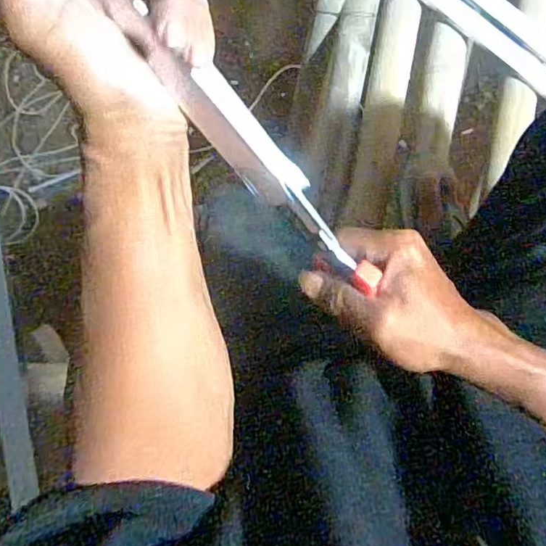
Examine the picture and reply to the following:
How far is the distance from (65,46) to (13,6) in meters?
0.03

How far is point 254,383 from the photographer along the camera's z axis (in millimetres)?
367

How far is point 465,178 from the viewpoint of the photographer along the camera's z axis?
26.27 inches

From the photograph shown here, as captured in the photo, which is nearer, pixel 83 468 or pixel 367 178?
pixel 83 468

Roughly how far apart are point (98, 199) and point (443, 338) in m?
0.21

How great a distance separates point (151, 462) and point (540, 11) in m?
0.70

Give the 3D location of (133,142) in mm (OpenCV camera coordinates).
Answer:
(-71, -69, 274)

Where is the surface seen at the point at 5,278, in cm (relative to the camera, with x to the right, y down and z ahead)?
(-28.9, -0.2, 63.6)

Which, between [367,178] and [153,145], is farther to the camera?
[367,178]

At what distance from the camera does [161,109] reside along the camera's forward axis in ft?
0.90

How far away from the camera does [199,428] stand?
12.64 inches

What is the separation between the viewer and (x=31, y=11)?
229mm

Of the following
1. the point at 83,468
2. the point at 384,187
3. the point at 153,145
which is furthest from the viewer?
the point at 384,187

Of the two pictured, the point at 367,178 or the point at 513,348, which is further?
the point at 367,178

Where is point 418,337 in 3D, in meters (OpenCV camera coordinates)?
(0.089, 0.038, 0.315)

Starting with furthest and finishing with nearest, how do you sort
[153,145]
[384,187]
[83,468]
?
1. [384,187]
2. [83,468]
3. [153,145]

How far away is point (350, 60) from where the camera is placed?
0.65 meters

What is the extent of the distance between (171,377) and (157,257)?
0.07m

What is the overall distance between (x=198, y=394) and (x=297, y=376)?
0.252 feet

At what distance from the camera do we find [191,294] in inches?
12.31

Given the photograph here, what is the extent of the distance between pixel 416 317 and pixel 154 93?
19.6cm

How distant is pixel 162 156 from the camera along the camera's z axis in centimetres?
28.4

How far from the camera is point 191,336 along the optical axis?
0.31m
